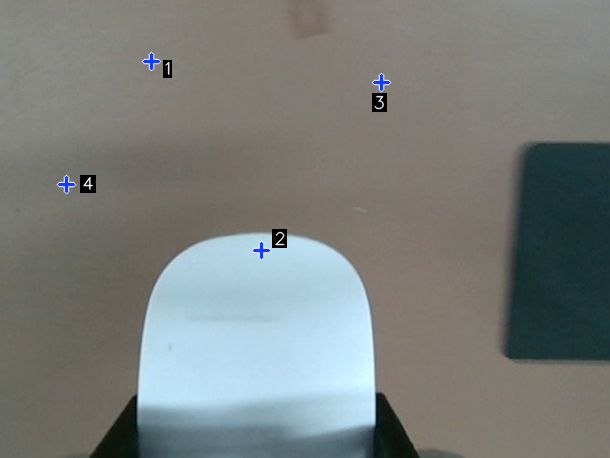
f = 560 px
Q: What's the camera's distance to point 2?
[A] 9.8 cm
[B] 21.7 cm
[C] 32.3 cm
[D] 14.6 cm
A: [D] 14.6 cm
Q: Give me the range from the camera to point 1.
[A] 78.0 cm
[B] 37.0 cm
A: [B] 37.0 cm
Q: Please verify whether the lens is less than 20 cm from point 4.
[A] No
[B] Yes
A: [A] No
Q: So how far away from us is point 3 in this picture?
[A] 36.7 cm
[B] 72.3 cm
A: [A] 36.7 cm
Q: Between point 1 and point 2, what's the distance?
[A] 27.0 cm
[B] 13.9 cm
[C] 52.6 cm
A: [A] 27.0 cm
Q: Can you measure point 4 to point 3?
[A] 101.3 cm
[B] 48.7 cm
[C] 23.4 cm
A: [C] 23.4 cm
